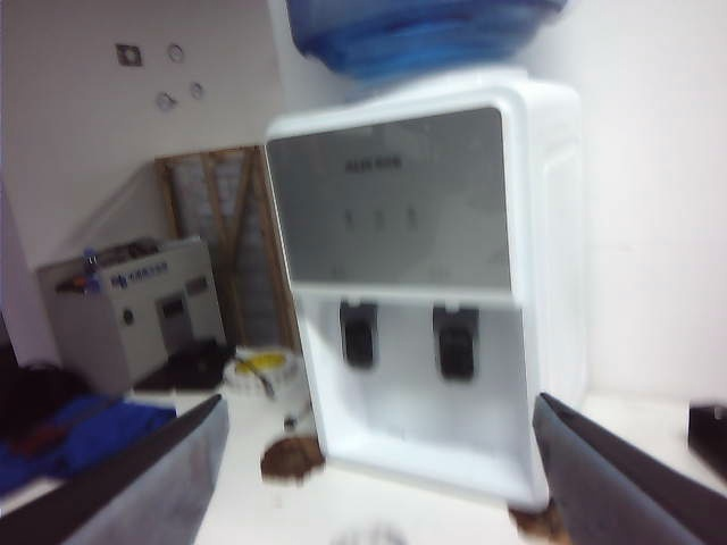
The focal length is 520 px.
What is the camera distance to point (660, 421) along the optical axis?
1.955ft

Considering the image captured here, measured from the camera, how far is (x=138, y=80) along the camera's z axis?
7.488ft

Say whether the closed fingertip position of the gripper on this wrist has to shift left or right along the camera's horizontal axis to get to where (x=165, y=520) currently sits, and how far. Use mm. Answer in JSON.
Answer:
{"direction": "left", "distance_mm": 26}

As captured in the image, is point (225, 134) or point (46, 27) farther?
point (225, 134)

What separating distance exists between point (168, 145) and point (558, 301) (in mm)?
2299

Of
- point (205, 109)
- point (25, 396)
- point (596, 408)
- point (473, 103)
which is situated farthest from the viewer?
point (205, 109)

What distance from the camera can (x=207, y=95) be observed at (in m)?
2.584

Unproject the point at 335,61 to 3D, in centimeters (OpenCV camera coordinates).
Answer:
(-3.2, -19.3, 47.7)

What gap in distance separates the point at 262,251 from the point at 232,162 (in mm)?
385

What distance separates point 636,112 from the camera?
1.829 ft

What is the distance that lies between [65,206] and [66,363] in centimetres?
63.2

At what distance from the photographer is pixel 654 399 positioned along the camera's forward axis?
0.640m

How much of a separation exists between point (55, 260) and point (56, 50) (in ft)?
2.665

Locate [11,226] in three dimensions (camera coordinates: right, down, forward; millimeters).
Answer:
(-1318, -166, 1908)

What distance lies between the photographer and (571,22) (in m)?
0.557

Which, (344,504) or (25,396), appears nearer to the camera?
(344,504)

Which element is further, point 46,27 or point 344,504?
point 46,27

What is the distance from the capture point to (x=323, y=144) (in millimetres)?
441

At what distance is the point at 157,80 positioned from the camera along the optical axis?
7.748 feet

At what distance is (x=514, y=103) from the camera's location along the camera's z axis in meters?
0.364

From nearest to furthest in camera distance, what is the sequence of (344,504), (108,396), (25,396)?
1. (344,504)
2. (108,396)
3. (25,396)

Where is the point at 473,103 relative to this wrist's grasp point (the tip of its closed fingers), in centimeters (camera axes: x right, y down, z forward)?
(8.2, -15.6, 27.1)

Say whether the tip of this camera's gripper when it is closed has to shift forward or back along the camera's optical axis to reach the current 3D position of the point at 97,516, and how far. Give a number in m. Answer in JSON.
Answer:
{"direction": "back", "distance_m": 0.021}

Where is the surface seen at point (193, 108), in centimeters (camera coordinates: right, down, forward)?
(-85.6, -79.3, 252.1)

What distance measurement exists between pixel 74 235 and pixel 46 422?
1.523 metres

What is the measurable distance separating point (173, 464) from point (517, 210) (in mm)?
342

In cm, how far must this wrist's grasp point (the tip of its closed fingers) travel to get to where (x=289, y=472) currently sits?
54.1
